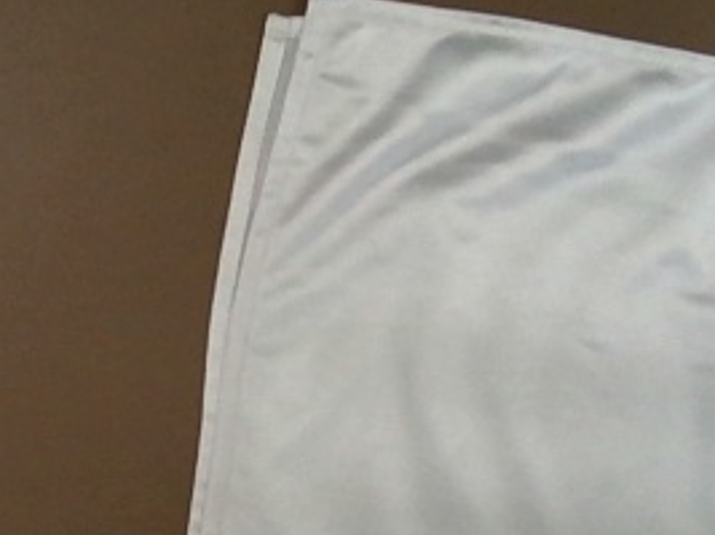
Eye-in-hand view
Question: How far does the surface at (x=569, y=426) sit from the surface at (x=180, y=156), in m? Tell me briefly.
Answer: 0.249 m or so.

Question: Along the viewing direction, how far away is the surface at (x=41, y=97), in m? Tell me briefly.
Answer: I'd say 0.519 m.

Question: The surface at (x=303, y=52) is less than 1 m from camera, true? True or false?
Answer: True.

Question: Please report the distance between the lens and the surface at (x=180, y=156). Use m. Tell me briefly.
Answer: About 0.531 m.

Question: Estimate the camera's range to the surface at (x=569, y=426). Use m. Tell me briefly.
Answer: Its depth is about 0.567 m.

